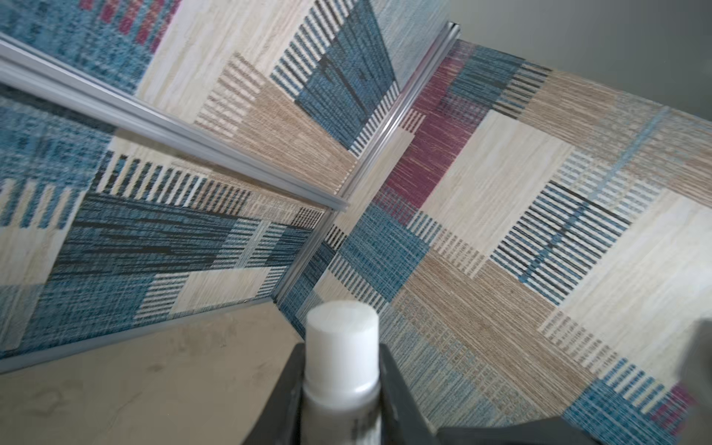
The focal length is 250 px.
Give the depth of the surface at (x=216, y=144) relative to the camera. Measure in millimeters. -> 360 mm.
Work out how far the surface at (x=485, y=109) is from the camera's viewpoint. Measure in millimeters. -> 652 mm.
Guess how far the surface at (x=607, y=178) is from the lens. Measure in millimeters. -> 531 mm.
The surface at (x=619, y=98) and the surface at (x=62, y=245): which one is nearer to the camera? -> The surface at (x=62, y=245).
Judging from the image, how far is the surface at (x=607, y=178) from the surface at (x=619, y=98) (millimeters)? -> 163 mm.
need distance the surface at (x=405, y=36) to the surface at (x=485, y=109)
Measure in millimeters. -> 270 mm.
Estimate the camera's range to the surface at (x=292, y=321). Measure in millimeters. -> 846 mm.
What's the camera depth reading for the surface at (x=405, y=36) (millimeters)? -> 595 mm.
